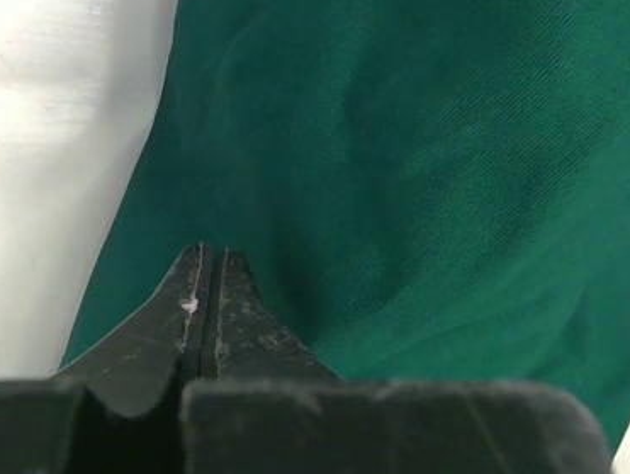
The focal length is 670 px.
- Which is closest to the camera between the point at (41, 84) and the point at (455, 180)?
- The point at (455, 180).
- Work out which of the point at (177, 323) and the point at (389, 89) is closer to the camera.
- The point at (177, 323).
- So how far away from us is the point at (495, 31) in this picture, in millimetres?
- ~135 mm.
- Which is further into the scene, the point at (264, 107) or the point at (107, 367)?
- The point at (264, 107).
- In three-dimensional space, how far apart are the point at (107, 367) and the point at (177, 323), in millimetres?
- ~18 mm.
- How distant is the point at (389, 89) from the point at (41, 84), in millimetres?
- ~98 mm.
